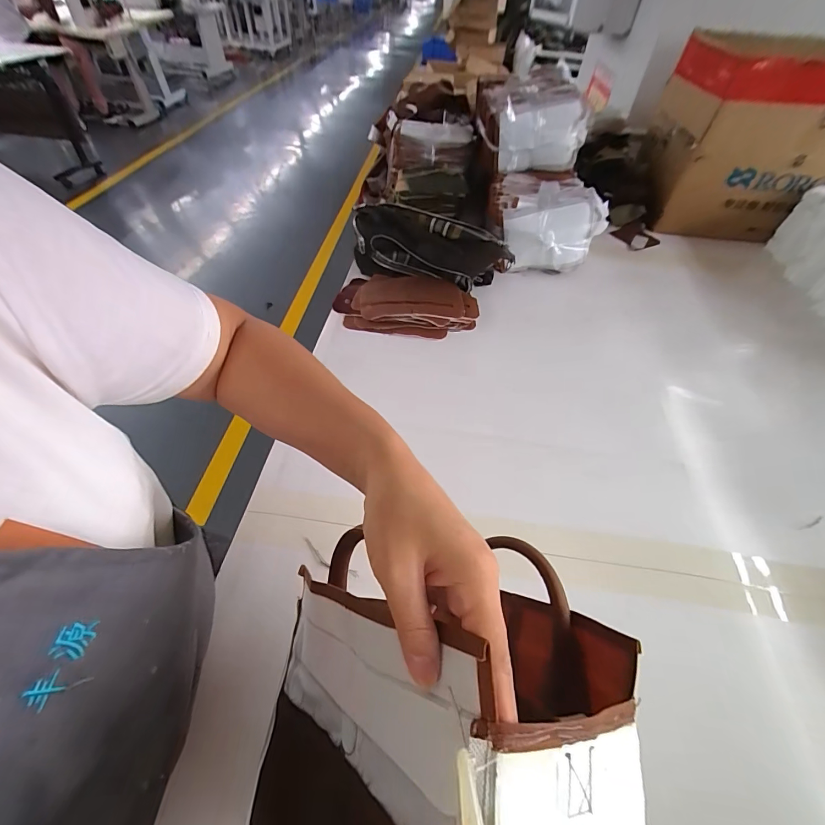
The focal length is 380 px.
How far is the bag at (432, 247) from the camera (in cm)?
77.3
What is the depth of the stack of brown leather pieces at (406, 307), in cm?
73.4
